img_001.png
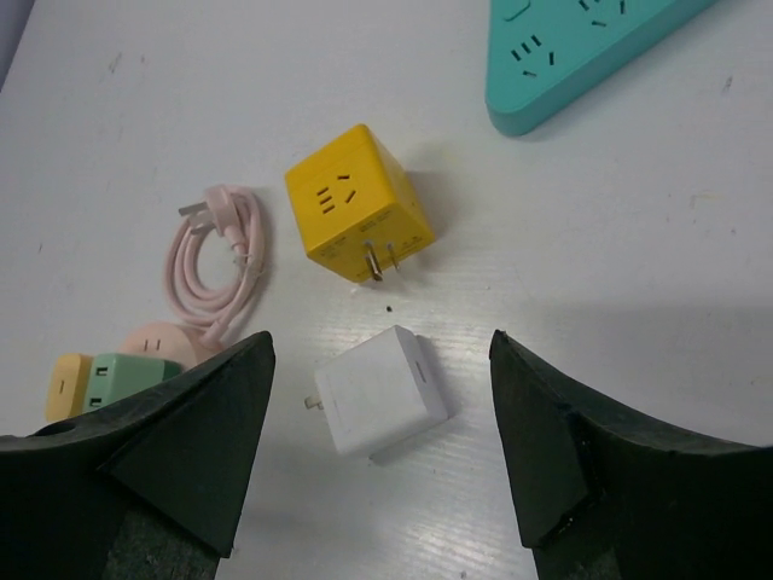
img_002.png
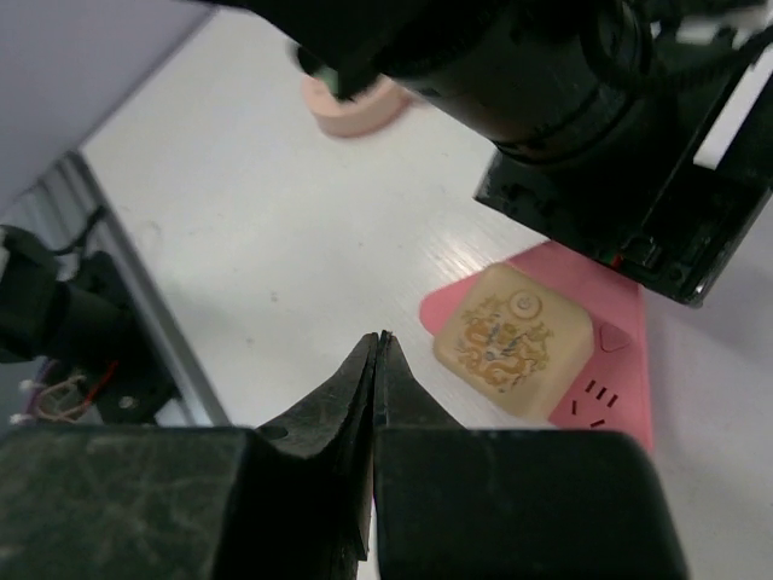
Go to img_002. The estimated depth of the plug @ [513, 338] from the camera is 21.2 cm.
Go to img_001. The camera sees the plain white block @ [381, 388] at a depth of 24.6 cm.
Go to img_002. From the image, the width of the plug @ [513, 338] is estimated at 6.2 cm.
